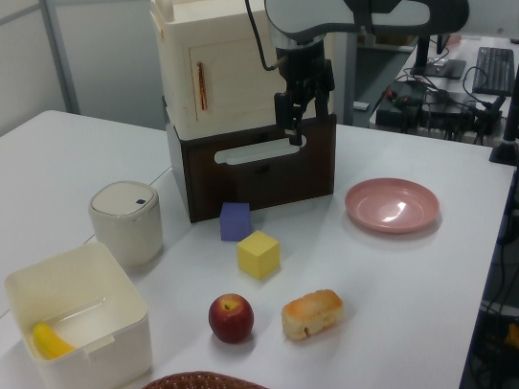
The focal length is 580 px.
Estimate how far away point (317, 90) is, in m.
0.982
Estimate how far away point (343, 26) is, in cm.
71.1
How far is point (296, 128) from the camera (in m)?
0.963
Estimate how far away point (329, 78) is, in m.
1.004
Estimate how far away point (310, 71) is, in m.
0.914
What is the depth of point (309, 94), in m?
0.947
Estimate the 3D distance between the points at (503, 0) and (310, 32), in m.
0.223
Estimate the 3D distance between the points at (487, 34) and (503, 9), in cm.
4.1
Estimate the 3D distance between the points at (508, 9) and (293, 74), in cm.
35.7
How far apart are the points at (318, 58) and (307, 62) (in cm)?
2.0
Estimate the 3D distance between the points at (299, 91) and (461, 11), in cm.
33.4
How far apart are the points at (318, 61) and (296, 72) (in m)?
0.038
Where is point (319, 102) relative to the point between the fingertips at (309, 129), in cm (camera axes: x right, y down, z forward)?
1.9, -4.8, 1.1
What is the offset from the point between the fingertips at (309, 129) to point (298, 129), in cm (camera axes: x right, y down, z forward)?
-2.7, 0.5, -5.1
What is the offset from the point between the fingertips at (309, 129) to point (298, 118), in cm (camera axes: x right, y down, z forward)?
-2.9, -1.3, -6.4
